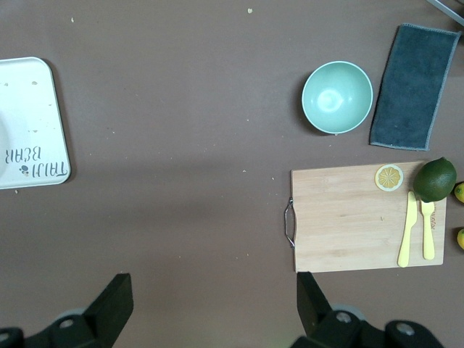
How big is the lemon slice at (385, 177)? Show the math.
Real size ≈ 6.0 cm
Edges: (375, 177), (403, 177)
Size in the image = 403 − 375 = 28 px
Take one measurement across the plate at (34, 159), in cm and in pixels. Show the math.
Real size ≈ 27.2 cm
Edges: (35, 57), (35, 185)
Size in the image = 185 − 57 = 128 px
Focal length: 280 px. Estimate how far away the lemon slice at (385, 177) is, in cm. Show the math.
Depth = focal length × real size ÷ size in the image = 280 × 6.0 ÷ 28 = 60.0 cm
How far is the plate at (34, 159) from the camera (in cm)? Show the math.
Depth = focal length × real size ÷ size in the image = 280 × 27.2 ÷ 128 = 59.5 cm
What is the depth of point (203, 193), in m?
0.62
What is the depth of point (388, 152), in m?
0.59
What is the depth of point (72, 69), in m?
0.58
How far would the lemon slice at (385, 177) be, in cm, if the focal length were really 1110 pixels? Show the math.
Depth = focal length × real size ÷ size in the image = 1110 × 6.0 ÷ 28 = 237.9 cm
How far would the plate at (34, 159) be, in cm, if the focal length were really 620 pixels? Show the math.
Depth = focal length × real size ÷ size in the image = 620 × 27.2 ÷ 128 = 131.8 cm
